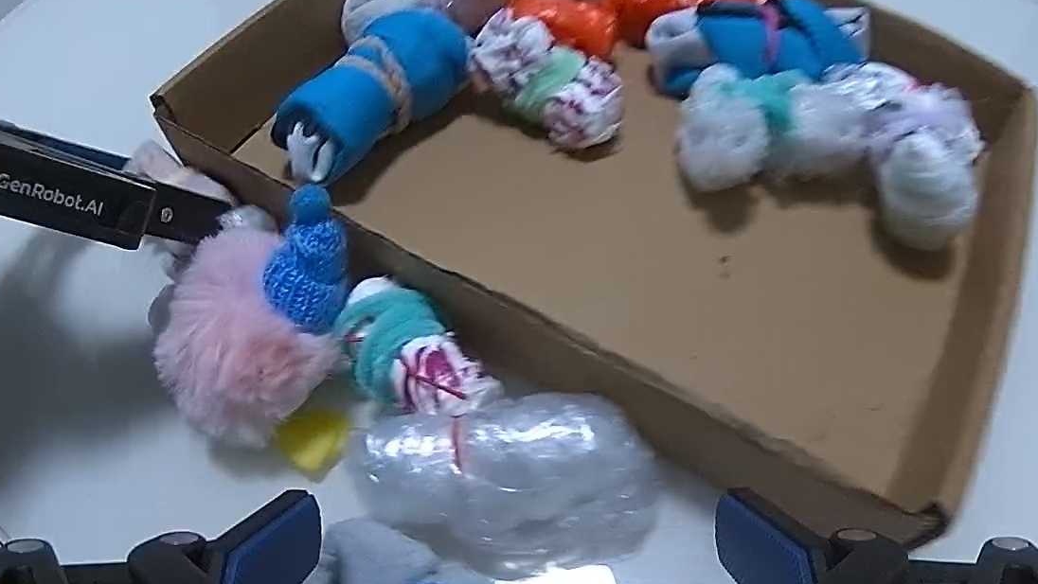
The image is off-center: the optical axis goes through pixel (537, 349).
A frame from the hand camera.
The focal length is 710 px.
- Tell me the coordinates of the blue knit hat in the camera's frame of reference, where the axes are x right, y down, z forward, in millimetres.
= (-65, -20, 207)
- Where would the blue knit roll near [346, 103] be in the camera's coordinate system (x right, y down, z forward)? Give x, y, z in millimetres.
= (-67, -92, 257)
